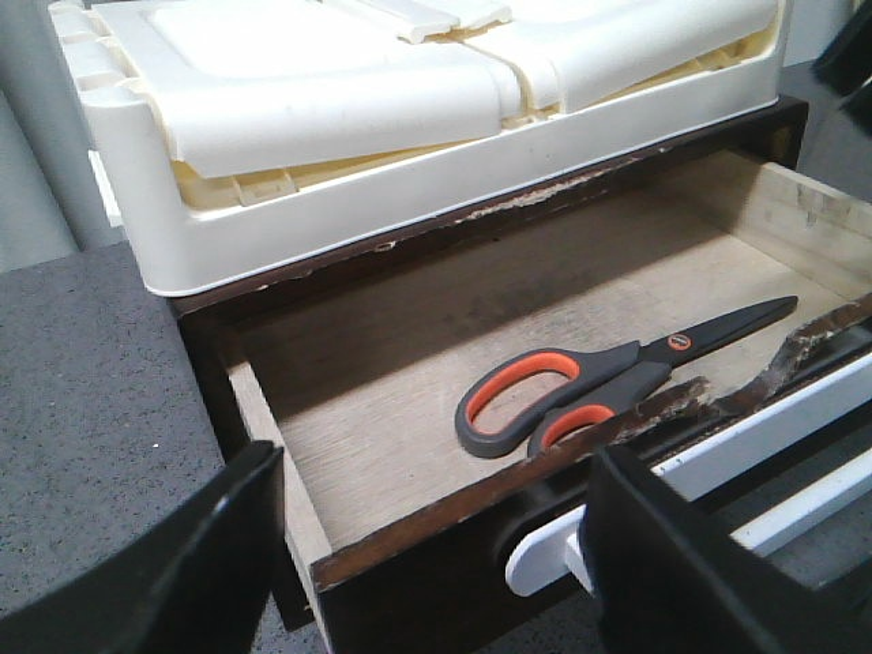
Forward distance along the tool axis, fingertips to the scissors in centimetres? Leave out the unit.
18.1
Distance and direction, both horizontal and vertical, from the gripper's aim to the cream plastic crate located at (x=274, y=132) in centimetres?
5.5 to the left and 4.4 up
How deep is the drawer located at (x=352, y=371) relative to the fingertips, in the gripper's pointing direction in centimetres? Leave out the unit.
20.4
If I wanted my jaws lined up with the drawer, how far would I slide sideways in centimetres?
3.9 to the left
